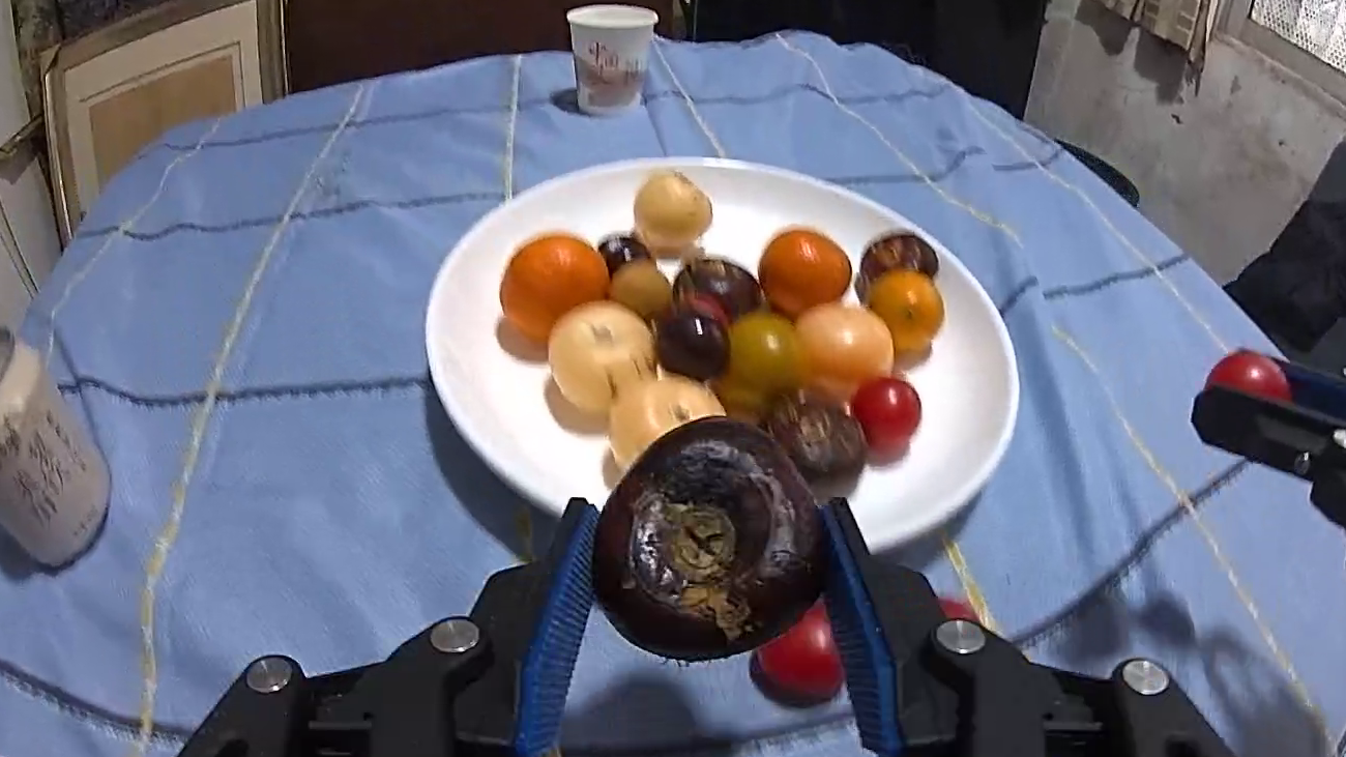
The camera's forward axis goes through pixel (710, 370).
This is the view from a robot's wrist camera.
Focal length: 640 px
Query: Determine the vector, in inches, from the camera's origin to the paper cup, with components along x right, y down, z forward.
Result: (-2.8, -9.2, 18.0)
